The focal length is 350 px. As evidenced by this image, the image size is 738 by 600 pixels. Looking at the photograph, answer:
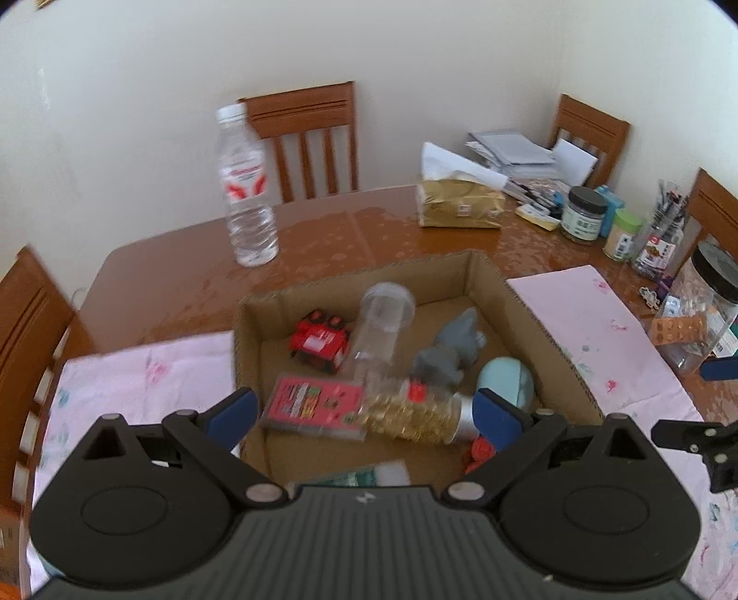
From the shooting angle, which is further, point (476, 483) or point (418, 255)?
point (418, 255)

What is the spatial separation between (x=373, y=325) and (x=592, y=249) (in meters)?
0.419

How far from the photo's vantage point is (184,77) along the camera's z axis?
80.0 centimetres

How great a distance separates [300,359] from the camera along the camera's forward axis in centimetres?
31.7

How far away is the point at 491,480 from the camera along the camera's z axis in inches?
2.46

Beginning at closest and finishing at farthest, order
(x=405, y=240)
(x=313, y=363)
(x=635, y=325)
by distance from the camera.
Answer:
1. (x=313, y=363)
2. (x=635, y=325)
3. (x=405, y=240)

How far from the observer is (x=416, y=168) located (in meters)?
1.257

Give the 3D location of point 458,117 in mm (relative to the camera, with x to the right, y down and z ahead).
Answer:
(359, -743, 1144)

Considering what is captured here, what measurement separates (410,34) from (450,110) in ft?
1.109

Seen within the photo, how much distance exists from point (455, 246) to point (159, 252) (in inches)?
18.89

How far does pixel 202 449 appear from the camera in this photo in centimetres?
7.2

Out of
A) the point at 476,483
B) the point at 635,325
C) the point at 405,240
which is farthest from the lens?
the point at 405,240

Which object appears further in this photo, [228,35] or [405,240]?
[228,35]

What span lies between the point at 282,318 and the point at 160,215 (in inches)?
42.71

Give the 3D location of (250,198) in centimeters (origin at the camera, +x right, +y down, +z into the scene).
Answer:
(-14.2, -13.7, 39.2)

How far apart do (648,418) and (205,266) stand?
23.73 inches

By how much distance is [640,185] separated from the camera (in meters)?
0.857

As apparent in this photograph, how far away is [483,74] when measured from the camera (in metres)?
1.031

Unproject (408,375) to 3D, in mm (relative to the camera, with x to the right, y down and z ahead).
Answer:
(40, 60, 310)

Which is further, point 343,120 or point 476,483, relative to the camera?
point 343,120

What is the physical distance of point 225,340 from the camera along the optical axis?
355 millimetres

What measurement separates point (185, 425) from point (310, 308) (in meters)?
0.252

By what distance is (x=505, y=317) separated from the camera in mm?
314
